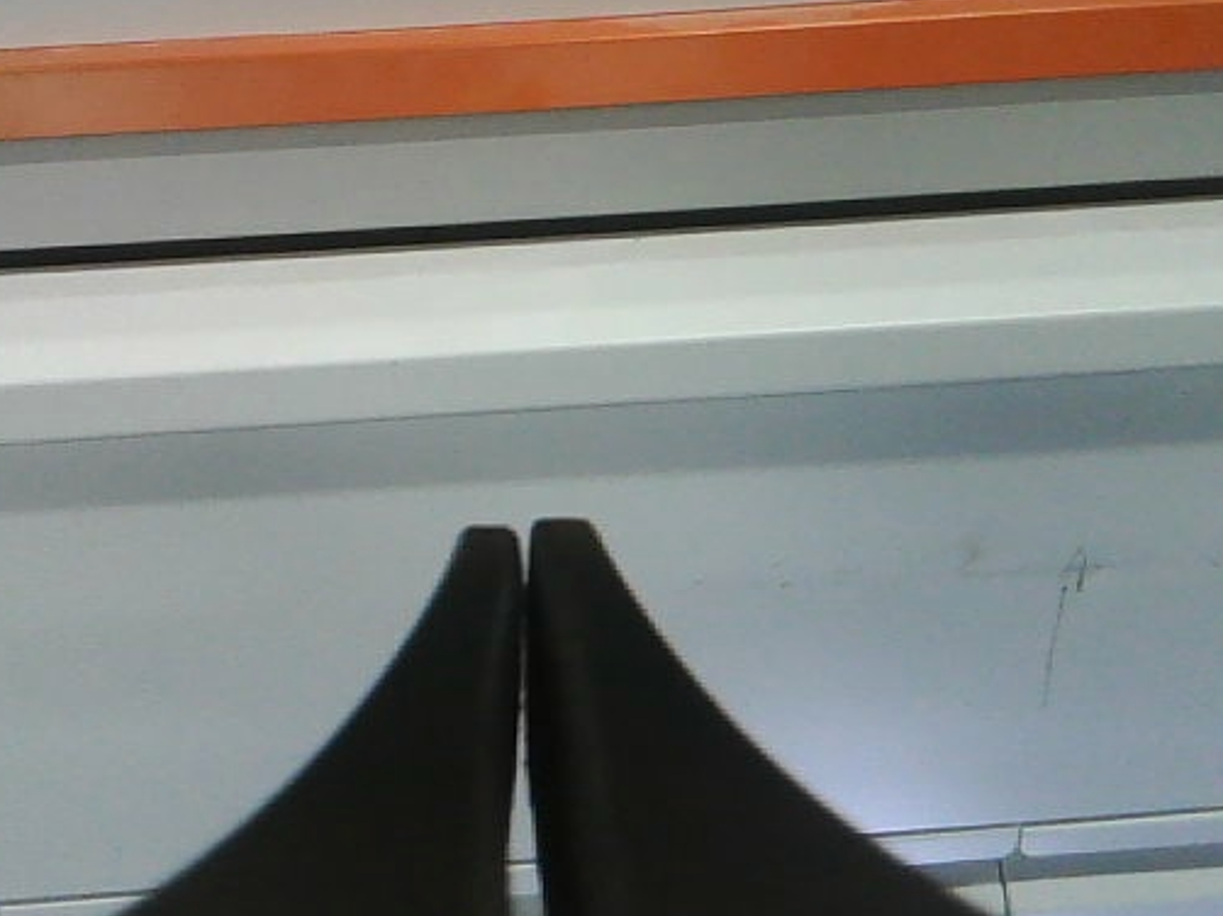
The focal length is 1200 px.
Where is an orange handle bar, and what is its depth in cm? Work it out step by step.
Location: (551, 64)
Edges: (548, 19), (553, 107)
Apparent span = √((553 - 548)² + (107 - 19)²) = 88 px
Physical span ≈ 2.6 cm
Distance = focal length · physical span / apparent span = 1200 · 2.6 / 88 = 35.5 cm
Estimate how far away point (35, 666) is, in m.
0.392
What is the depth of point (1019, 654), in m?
0.398
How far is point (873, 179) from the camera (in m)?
0.380
